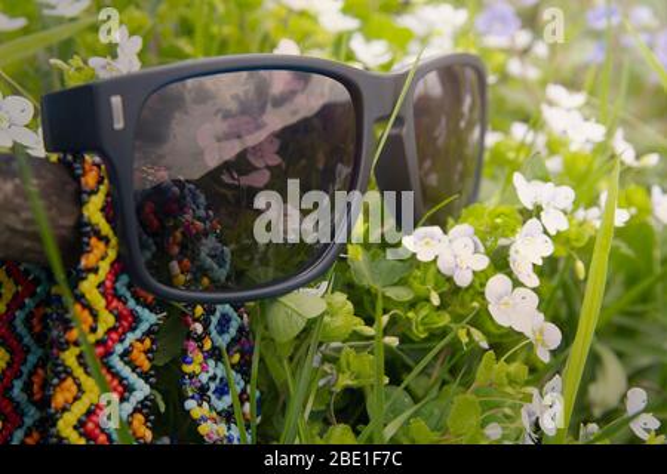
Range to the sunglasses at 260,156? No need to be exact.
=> Roughly 34 centimetres.
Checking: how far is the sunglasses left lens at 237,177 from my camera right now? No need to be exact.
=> Roughly 34 centimetres.
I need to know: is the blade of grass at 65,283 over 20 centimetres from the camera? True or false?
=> True.
